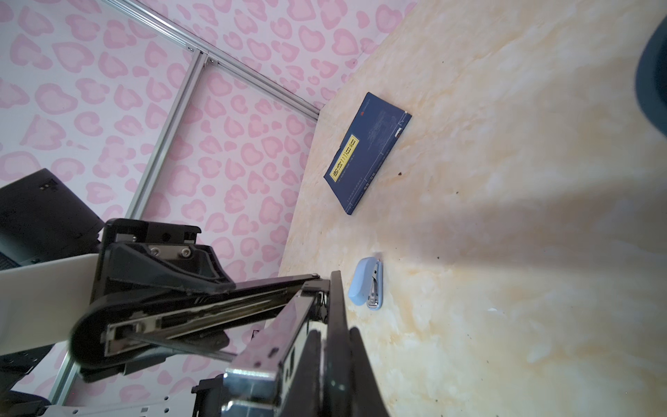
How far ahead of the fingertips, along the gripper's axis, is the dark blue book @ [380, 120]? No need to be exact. The dark blue book lies ahead of the gripper tips, along the gripper axis, by 37 centimeters.
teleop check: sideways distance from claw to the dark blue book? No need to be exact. Measured left/right from the fingertips, the dark blue book sits 9 centimeters to the right.
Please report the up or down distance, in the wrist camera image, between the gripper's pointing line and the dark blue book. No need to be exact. Viewed through the wrist-mounted camera, the dark blue book is displaced vertically from the gripper's boresight by 3 centimeters up.
